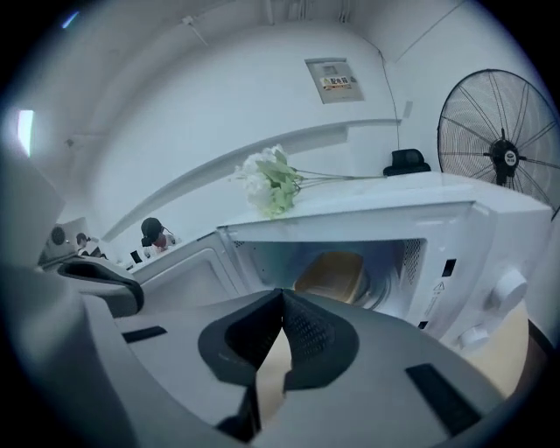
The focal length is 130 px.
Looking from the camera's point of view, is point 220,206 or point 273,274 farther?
point 220,206

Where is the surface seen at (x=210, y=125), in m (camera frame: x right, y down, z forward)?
(-0.657, -0.916, 0.943)

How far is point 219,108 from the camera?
0.895 m

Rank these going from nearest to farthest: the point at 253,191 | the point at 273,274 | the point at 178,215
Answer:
1. the point at 253,191
2. the point at 273,274
3. the point at 178,215

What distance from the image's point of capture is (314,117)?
921 millimetres

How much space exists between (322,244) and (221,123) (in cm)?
129.1

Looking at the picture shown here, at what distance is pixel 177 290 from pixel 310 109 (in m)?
1.383

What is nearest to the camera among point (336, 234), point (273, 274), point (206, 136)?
point (336, 234)

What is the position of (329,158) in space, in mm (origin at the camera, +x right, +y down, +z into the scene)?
(449, -641, 1142)

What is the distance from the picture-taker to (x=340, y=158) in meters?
1.135

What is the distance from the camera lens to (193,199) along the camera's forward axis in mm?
1246

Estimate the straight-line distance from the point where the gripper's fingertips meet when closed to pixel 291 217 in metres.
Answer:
0.077

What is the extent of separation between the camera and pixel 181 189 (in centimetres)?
121.3

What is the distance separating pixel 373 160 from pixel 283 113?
942 millimetres

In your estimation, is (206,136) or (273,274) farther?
(206,136)

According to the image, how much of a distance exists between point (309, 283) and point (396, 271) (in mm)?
182

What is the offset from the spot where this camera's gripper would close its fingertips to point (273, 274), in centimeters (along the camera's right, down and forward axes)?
(-1.8, 8.3, 25.0)

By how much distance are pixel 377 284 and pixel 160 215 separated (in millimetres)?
2060

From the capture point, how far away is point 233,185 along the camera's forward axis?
1207mm

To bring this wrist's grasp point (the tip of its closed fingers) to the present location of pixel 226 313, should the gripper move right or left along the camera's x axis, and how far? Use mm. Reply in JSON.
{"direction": "left", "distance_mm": 26}

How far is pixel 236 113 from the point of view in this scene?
91.5 centimetres

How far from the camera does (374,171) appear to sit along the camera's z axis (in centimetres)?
108.8

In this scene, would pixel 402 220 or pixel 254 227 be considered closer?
pixel 402 220

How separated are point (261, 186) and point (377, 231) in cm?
13.8

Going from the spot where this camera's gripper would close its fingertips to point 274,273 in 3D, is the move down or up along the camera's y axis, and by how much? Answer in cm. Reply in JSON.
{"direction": "down", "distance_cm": 8.1}

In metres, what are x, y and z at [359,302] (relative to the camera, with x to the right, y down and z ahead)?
(0.158, 0.158, 0.227)

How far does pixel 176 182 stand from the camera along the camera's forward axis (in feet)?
3.775
